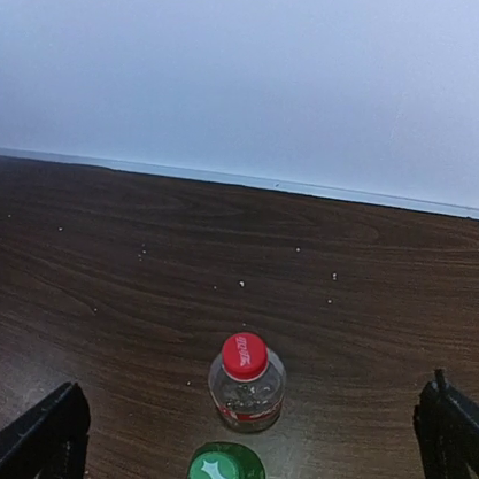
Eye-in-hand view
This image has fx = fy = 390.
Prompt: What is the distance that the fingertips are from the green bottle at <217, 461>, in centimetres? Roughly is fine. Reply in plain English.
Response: Distance from the claw tips to the green bottle at <217, 461> is estimated at 14 cm.

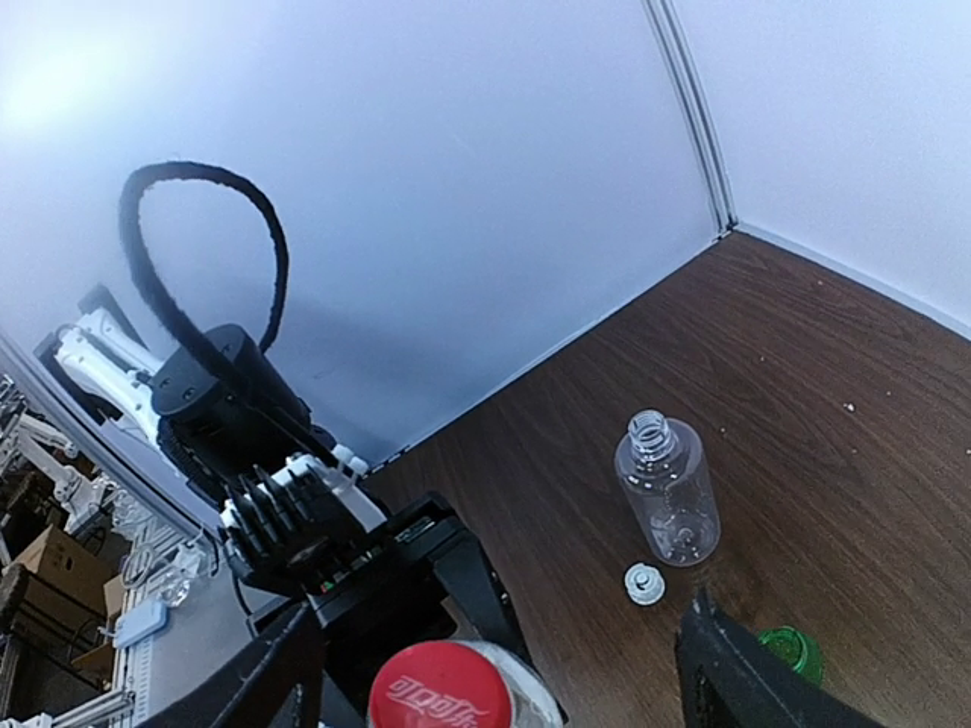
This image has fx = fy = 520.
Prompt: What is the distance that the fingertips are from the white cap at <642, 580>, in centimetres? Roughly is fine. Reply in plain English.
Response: Distance from the claw tips to the white cap at <642, 580> is estimated at 36 cm.

